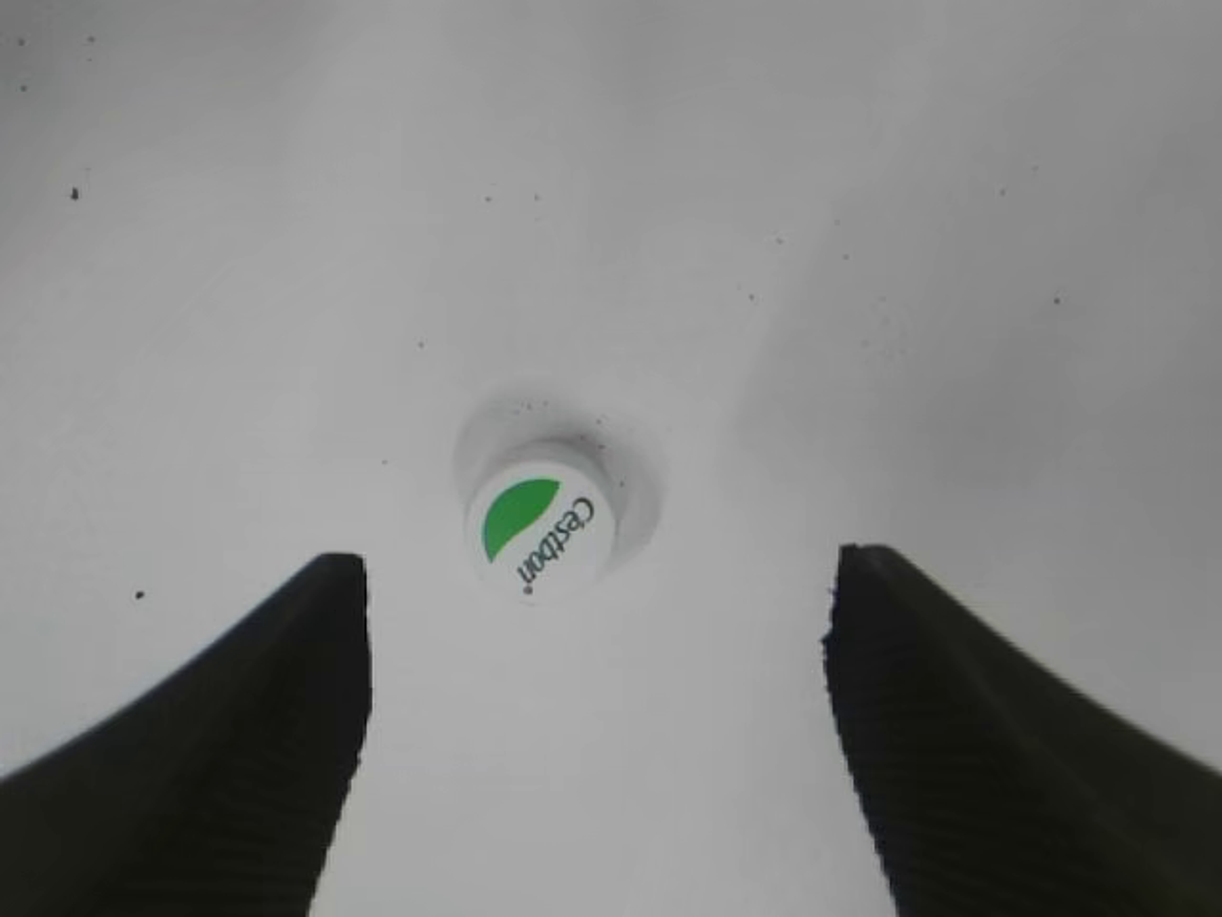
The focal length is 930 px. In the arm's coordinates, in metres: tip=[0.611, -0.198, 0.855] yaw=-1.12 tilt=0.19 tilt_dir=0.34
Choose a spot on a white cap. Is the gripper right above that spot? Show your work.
White cap: pixel (541, 516)
Spot straight below the gripper: (593, 474)
Gap right in the image ~ -0.011 m
Gap up in the image ~ -0.008 m
Image right, in the arm's axes = (cos(yaw), sin(yaw)) = (cos(-1.12), sin(-1.12)) = (0.436, -0.900)
Image up, in the arm's axes = (-sin(yaw), cos(yaw)) = (0.900, 0.436)
Move = gap right * image right + gap up * image up = -0.011 * (0.436, -0.900) + (-0.008) * (0.900, 0.436) = (-0.012, 0.006) m
Goal = tip + move = (0.611, -0.198) + (-0.012, 0.006) = (0.599, -0.192) m
Distance to move = sqrt((-0.012)**2 + 0.006**2) = 0.013 m
Lined up (within 0.02 m)? 0.013 < 0.02, so yes
